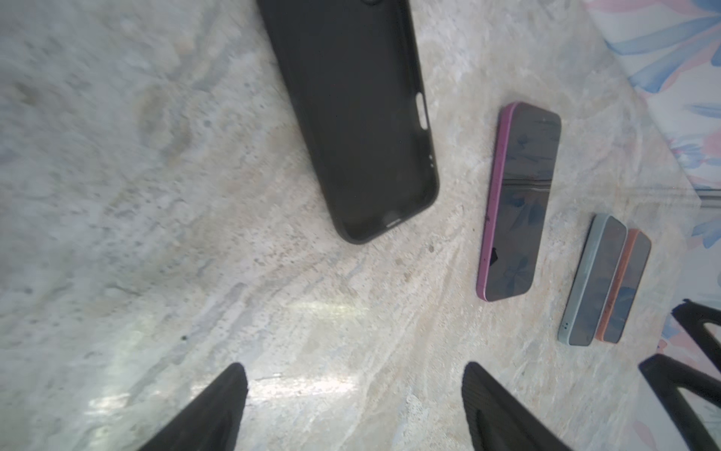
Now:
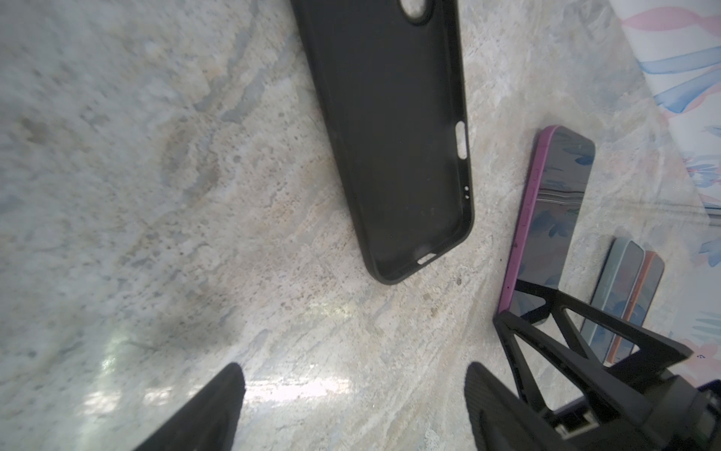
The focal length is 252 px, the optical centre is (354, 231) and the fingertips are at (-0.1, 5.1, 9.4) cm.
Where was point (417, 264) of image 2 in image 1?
[385, 228]
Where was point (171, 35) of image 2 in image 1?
[144, 13]
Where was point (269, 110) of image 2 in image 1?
[235, 80]
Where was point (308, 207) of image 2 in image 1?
[276, 170]
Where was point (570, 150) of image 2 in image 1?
[535, 123]
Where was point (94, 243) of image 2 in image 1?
[81, 194]
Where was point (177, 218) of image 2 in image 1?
[155, 175]
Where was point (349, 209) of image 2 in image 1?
[316, 173]
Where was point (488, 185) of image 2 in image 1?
[454, 156]
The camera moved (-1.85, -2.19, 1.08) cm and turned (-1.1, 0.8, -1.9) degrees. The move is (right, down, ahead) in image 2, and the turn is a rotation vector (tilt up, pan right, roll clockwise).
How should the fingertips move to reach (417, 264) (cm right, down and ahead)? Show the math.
In image 1: (385, 228)
Lens distortion: small
Corrected for the turn = (385, 228) rotated by (1.1, -0.8, 1.9) degrees = (382, 224)
Disparity in y = 224 - 264 = -40 px
Pixels from centre = 224 - 231 = -7 px
Depth = (focal length × move down - pixels from centre × move ahead) / disparity = (252 × (-2.19) - (-7) × 1.08) / (-40) = (-551.88 - (-7.56)) / (-40) = -544.32 / (-40) = 13.6 cm
Right of the camera = (x - centre x) × depth / focal length = (417 - 354) × 13.6 / 252 = 3.4 cm
Down from the camera = (y - centre y) × depth / focal length = (264 - 231) × 13.6 / 252 = 1.8 cm
From the fingertips = (right, down, depth) - fingertips = (3.4, 1.8, 13.6) - (-0.1, 5.1, 9.4) = (3.5, -3.3, 4.2) cm
Would the fingertips close on that exact spot? no
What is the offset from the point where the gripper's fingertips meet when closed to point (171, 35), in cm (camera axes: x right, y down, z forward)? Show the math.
In image 1: (144, 13)
Lens distortion: small, but non-square pixels can throw off triangulation
Depth ≈ 8.2 cm
Right of the camera ≈ -5.9 cm
Down from the camera ≈ -5.9 cm
From the fingertips = (right, down, depth) - fingertips = (-5.9, -5.9, 8.2) - (-0.1, 5.1, 9.4) = (-5.8, -11.0, -1.2) cm
Would the fingertips close on that exact spot? no
